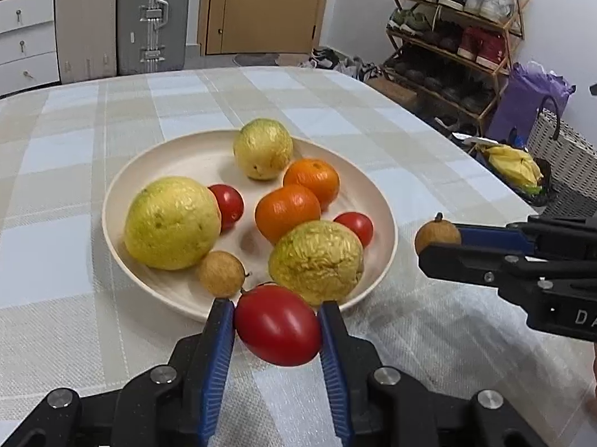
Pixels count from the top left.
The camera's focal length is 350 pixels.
Query: Is the shoe rack near x=510, y=30's pixel x-coordinate less than half the image width?
Result: no
Query: Which way should the plate near x=203, y=156 be pushed to move it toward the nearest side edge of the photo, left or right?
Result: left
Query: Suppose a fan blew on the plate near x=203, y=156 from the side that faces the centre of the picture. Which way would it get pushed, left or right?
Result: left
